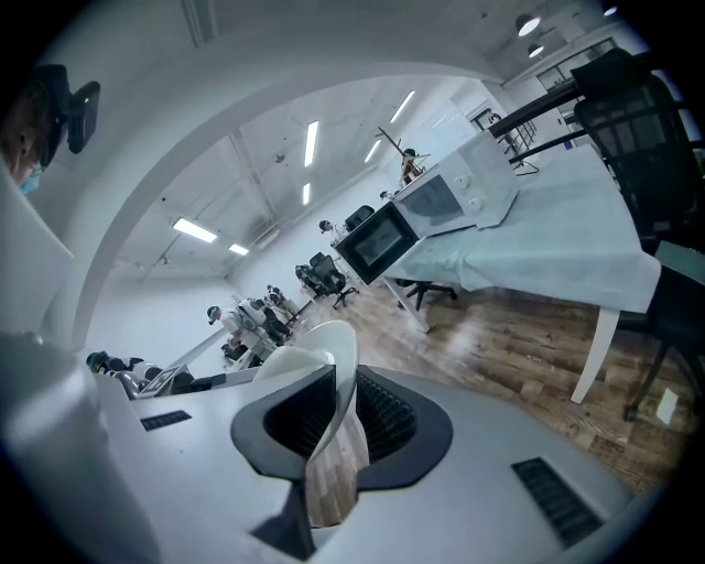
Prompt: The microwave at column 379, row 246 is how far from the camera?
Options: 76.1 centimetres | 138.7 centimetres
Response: 76.1 centimetres

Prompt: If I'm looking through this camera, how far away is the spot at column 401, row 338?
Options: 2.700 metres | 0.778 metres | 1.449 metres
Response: 1.449 metres

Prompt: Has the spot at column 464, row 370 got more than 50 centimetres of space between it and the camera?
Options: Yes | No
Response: Yes

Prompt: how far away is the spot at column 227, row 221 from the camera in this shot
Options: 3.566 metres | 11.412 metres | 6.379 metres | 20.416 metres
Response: 3.566 metres

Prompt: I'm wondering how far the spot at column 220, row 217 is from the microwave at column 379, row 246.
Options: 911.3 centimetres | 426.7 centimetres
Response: 426.7 centimetres

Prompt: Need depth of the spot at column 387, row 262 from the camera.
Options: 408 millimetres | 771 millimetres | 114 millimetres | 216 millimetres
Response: 771 millimetres

